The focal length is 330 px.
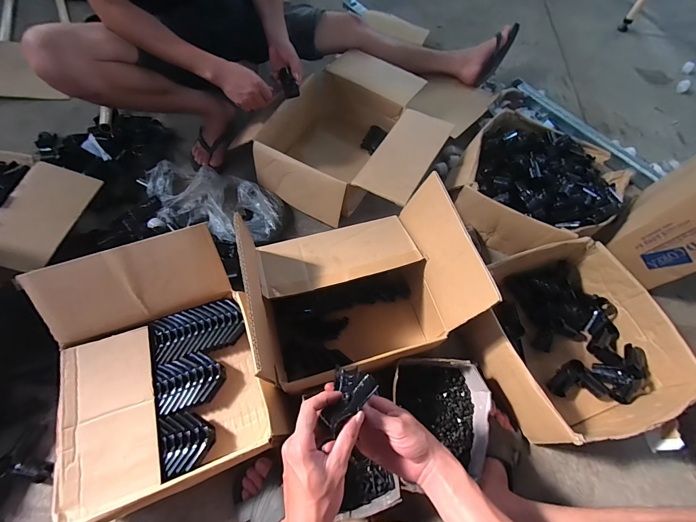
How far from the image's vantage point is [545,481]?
0.60 metres

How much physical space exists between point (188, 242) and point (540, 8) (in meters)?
1.51

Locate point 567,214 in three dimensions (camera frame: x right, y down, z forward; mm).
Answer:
(502, -105, 751)

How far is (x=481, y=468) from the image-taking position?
544 millimetres

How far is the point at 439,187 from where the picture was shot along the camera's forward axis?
22.99 inches

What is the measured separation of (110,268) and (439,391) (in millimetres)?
649

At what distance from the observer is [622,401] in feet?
2.08

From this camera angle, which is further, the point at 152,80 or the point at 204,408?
the point at 152,80

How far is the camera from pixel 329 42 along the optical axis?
3.035ft

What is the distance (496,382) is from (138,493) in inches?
24.96

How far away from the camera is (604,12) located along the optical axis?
1265 mm

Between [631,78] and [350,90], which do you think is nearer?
[350,90]

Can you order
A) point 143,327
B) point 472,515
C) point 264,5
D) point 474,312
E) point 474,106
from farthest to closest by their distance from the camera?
point 474,106 → point 264,5 → point 143,327 → point 474,312 → point 472,515

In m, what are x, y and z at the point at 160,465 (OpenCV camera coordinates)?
(-0.292, 0.319, 0.512)

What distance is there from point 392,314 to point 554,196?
0.47m

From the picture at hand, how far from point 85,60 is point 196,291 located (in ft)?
1.65

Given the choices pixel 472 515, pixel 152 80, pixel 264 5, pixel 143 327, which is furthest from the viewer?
pixel 264 5

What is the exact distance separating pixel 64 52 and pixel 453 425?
1.02 m

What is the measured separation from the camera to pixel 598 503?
59.3 centimetres

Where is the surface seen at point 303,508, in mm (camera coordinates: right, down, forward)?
(-45, 254, 336)

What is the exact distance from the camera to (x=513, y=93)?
1.00 m

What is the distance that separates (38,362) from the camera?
0.67m

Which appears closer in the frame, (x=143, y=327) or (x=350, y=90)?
(x=143, y=327)
